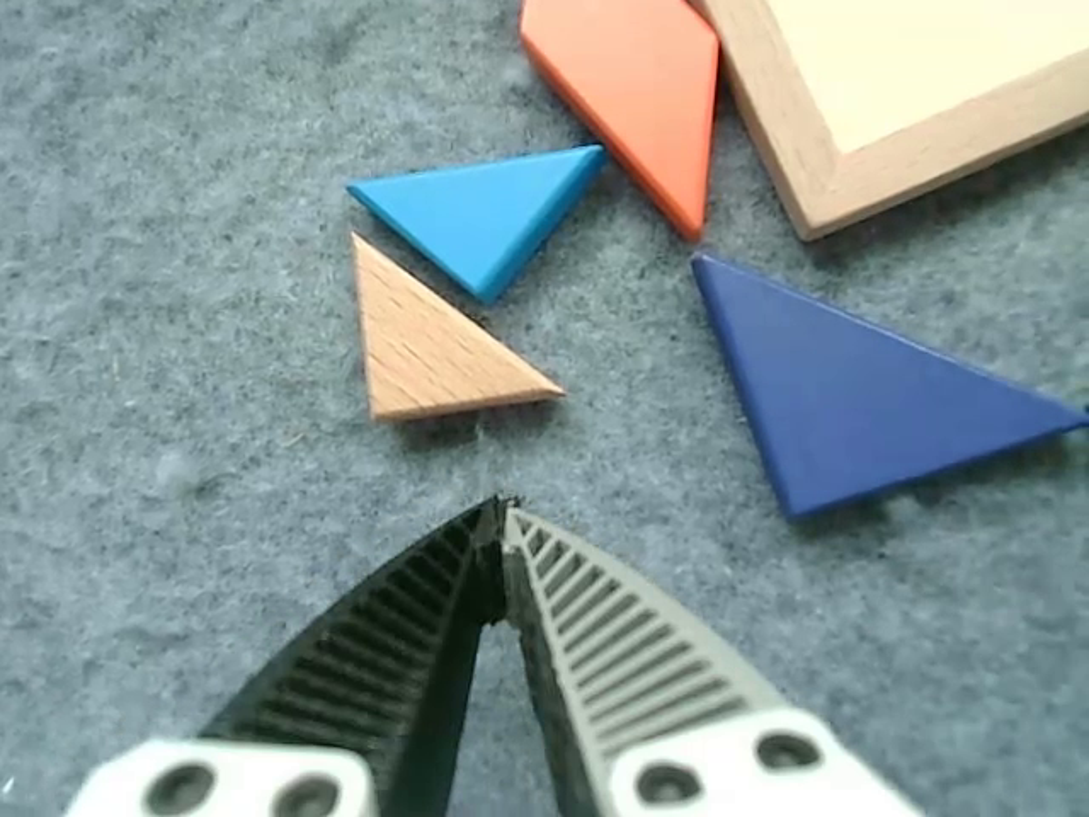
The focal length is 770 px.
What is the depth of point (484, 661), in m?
0.138
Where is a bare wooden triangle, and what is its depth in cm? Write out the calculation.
Pixel: (429, 341)
Edge pixels: (380, 418), (459, 312)
Size in the image = √((459 - 380)² + (418 - 312)²) = 132 px
True size ≈ 2.3 cm
Depth = focal length × true size / size in the image = 770 × 2.3 / 132 = 13.4 cm
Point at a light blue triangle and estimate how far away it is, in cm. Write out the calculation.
Pixel: (482, 210)
Edge pixels: (475, 165), (495, 298)
Size in the image = √((495 - 475)² + (298 - 165)²) = 134 px
True size ≈ 2.4 cm
Depth = focal length × true size / size in the image = 770 × 2.4 / 134 = 13.8 cm
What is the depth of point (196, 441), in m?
0.150
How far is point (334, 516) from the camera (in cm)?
14.4
